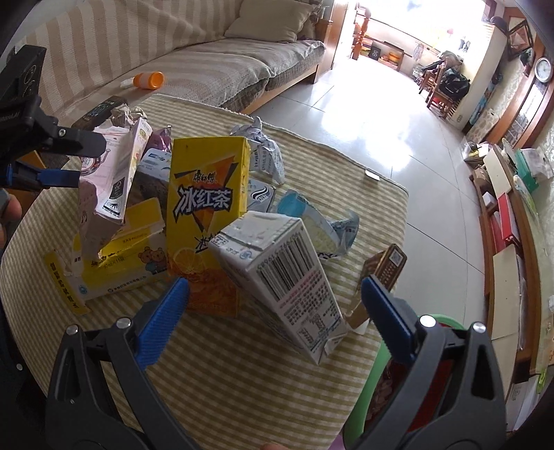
farther from camera: the orange bottle located at column 149, row 80 or the yellow iced-tea carton located at column 208, row 204?
orange bottle
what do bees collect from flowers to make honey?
nectar
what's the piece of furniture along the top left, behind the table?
it's a sofa with striped cushions.
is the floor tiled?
yes, it's tiled
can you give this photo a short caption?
a robot gripper reaches for a carton on a cluttered table in a living room.
Give the range difference of the pink carton located at column 111, row 183 relative to the spot at pixel column 369, row 281. (Unit: millimeters) Leave out the unit.
45
If you measured straight from the orange bottle located at column 149, row 80 to the yellow iced-tea carton located at column 208, row 204 with a ruler, what would you get in millimeters? Leave out the unit.
601
Measured from the camera, is the sofa located at column 208, row 66 farther than the white-grey milk carton located at column 284, row 273? Return a boolean.
True
